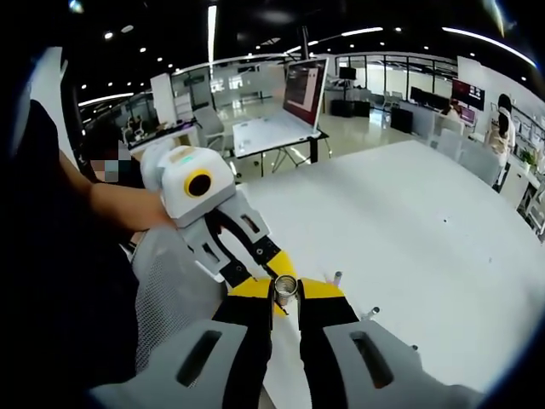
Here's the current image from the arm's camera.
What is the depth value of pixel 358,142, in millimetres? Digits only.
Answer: 2899
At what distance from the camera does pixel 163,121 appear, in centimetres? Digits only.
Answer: 384.0
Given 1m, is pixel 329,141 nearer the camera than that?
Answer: No
